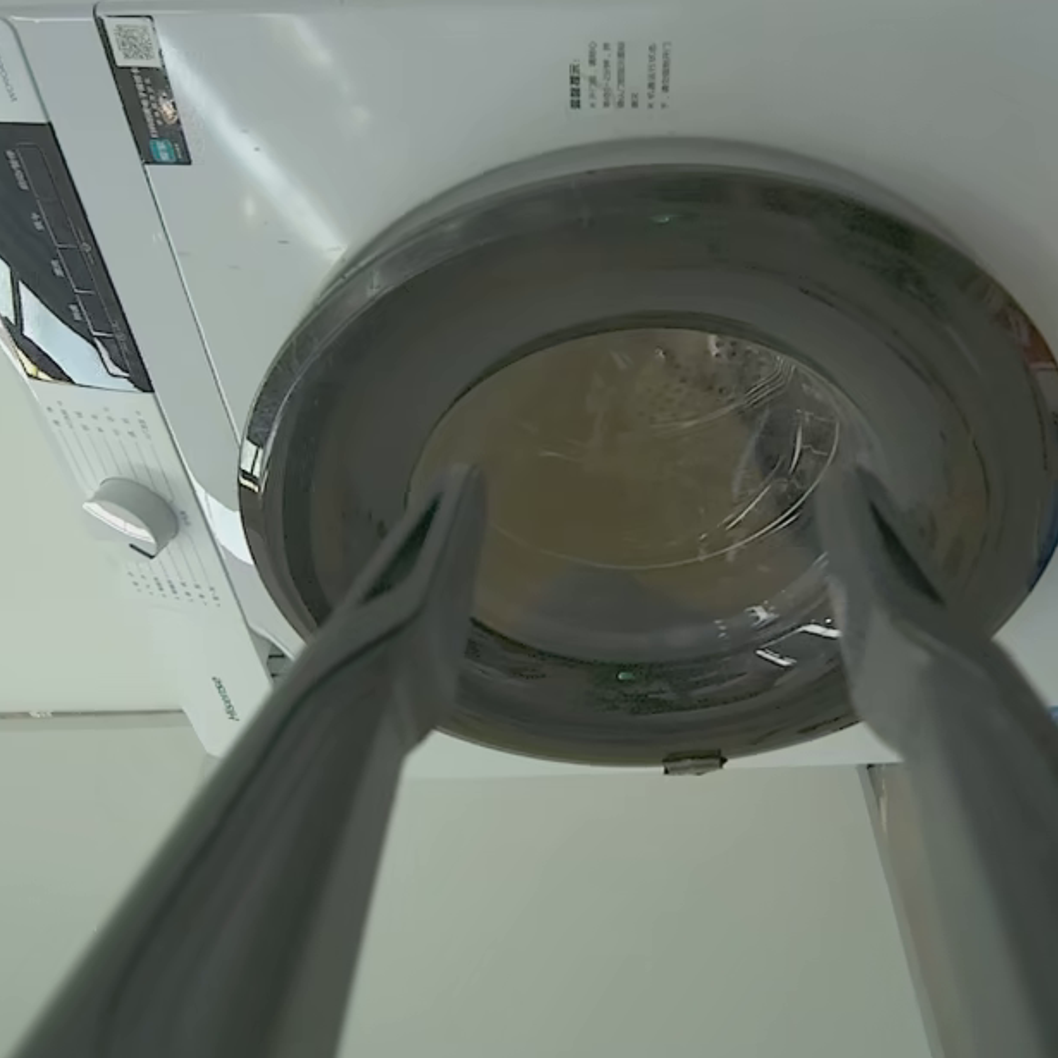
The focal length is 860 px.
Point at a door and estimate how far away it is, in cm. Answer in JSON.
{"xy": [661, 453], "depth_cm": 57.4}
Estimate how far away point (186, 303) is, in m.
0.451
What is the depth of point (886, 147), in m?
0.412
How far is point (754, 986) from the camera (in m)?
1.286
